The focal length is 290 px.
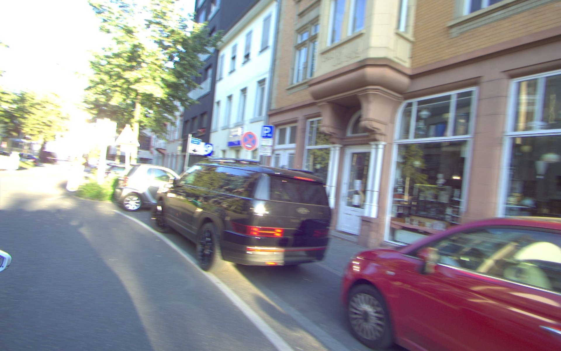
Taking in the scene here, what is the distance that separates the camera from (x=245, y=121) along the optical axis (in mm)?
15861

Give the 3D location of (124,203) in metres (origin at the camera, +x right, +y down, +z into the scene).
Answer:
(-4.98, 0.61, 9.10)

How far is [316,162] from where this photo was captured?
37.7 ft

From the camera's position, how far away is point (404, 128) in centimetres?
797

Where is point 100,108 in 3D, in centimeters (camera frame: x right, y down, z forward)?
(-1208, -476, 1916)

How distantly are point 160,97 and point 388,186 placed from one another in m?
10.2

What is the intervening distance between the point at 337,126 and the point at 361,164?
15.0 feet

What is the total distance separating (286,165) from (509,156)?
26.4 feet

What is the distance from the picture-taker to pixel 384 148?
7697 mm

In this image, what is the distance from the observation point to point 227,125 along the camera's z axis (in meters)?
18.8

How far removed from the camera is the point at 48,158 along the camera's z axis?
179ft

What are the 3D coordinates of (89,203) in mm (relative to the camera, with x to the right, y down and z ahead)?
(-6811, 688, 10230)

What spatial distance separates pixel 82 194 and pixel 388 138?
11699mm

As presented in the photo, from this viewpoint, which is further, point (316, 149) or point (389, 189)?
point (316, 149)

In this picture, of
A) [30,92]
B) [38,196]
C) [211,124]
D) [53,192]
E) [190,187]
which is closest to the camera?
[190,187]

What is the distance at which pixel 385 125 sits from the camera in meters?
7.68

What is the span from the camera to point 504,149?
18.6ft

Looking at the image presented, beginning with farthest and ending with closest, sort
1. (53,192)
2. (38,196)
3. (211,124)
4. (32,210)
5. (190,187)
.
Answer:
(211,124) > (53,192) > (38,196) > (32,210) > (190,187)

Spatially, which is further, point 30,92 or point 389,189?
point 30,92

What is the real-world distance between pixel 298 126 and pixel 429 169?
649 centimetres

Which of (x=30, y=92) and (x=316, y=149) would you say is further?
(x=30, y=92)

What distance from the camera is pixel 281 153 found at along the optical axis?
42.3ft

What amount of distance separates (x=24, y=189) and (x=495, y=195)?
16688mm
